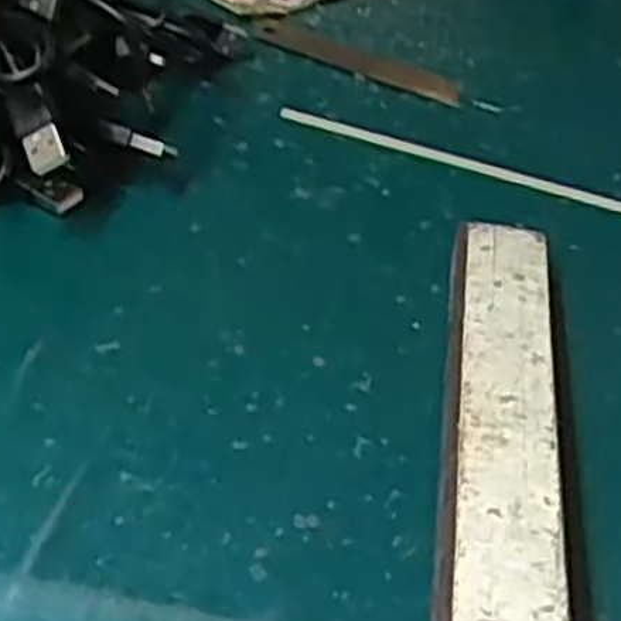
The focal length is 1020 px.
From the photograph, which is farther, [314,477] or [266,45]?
[266,45]

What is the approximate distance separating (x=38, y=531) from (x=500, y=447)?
0.115 metres

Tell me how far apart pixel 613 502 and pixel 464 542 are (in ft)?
0.204

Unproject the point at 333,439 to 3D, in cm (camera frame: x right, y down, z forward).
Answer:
(0.6, 3.5, 28.1)

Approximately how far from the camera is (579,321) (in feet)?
1.051

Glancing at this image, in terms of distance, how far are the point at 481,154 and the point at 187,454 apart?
17.4cm

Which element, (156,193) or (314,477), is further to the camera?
(156,193)

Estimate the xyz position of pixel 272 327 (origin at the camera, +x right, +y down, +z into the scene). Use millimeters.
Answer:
(-12, 5, 311)

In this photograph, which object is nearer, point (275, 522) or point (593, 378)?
point (275, 522)

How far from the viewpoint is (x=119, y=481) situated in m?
0.266

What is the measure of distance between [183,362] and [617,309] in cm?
13.9

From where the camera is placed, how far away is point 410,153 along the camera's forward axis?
38.3cm

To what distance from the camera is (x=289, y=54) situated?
16.86 inches

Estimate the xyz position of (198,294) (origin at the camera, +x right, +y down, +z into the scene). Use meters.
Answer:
(-0.035, -0.005, 0.321)

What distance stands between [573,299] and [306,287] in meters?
0.086

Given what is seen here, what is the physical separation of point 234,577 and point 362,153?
18.5 cm

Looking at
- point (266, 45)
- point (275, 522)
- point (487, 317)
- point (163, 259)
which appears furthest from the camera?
point (266, 45)

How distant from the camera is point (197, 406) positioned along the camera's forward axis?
11.28 inches

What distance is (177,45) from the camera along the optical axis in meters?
0.398

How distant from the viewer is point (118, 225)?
13.47 inches

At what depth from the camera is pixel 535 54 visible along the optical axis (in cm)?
46.2

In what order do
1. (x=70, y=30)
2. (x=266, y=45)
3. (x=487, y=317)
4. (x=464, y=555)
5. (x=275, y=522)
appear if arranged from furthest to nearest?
(x=266, y=45), (x=70, y=30), (x=487, y=317), (x=275, y=522), (x=464, y=555)

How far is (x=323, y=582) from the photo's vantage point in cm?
24.7
